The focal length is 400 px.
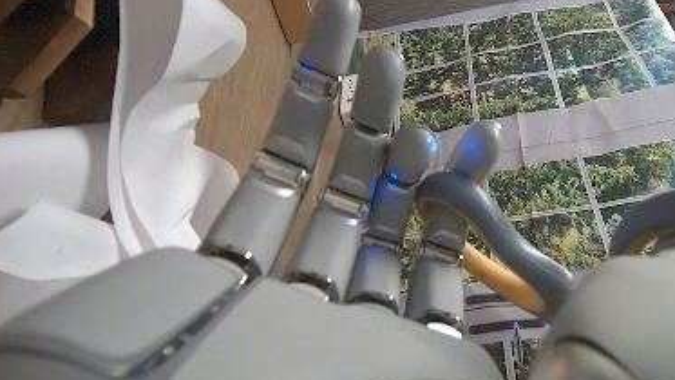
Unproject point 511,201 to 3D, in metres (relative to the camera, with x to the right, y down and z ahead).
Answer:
(0.344, 0.021, 0.740)

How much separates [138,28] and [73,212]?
10.2 centimetres

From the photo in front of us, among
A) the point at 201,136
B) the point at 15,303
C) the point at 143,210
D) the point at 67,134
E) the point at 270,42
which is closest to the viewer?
the point at 15,303

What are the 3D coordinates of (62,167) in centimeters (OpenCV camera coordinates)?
(-14.1, -1.0, 25.9)

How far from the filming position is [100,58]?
0.276m

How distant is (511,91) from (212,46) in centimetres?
80.5

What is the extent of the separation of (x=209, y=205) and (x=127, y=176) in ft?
0.307

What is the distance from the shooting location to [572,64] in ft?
2.935

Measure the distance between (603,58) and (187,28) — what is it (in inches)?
37.85

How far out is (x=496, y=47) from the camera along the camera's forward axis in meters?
1.031

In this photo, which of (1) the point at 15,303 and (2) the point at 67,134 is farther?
(2) the point at 67,134

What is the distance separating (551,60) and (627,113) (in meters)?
0.251

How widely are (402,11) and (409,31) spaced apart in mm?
818

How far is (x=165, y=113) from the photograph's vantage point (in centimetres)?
30.9

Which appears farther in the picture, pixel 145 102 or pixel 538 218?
pixel 538 218

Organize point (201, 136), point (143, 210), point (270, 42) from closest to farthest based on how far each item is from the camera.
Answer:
1. point (143, 210)
2. point (201, 136)
3. point (270, 42)

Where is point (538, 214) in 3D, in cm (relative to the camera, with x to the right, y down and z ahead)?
(38.3, 4.2, 70.2)

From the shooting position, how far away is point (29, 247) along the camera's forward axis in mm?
212

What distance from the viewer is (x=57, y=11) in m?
0.249

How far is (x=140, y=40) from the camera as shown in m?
0.270

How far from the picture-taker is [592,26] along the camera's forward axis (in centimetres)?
94.7

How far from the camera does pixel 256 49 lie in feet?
1.923

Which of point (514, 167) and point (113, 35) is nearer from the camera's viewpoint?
point (113, 35)
